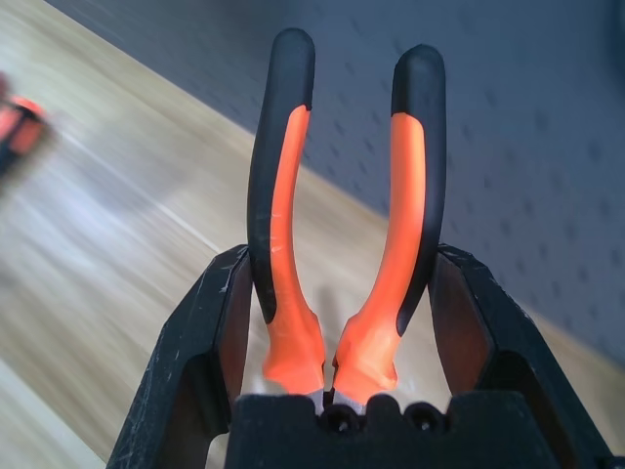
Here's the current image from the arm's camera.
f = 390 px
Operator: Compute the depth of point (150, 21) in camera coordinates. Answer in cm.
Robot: Looks like 29.9 centimetres.
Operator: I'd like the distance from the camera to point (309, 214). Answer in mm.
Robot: It's 300 millimetres away.
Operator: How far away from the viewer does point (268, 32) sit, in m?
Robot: About 0.233 metres from the camera.
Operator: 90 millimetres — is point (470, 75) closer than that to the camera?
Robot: no
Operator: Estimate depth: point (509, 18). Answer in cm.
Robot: Close to 14.9 centimetres.
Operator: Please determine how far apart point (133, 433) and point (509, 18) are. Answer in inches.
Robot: It comes to 7.1 inches.
